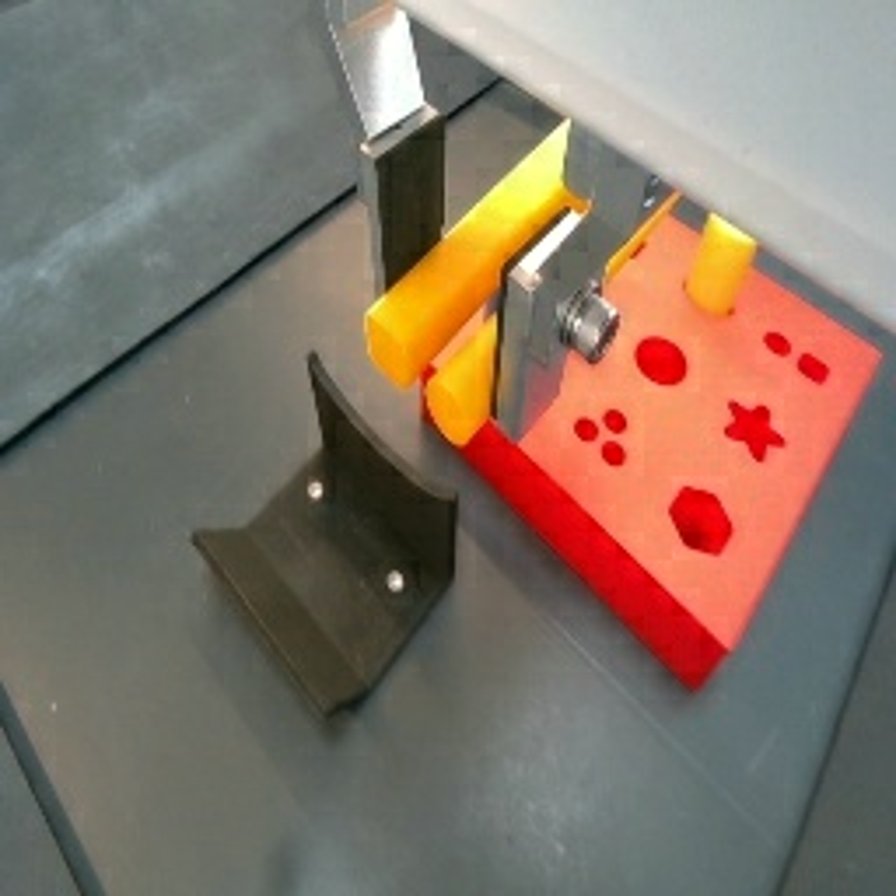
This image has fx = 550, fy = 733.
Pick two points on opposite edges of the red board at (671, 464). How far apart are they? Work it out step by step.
Actual size ≈ 23.5 cm
Edges: (579, 569), (811, 307)
Size in the image = √((811 - 579)² + (569 - 307)²) = 350 px
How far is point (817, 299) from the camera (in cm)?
47.5
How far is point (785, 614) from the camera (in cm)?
34.2
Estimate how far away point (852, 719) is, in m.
0.301
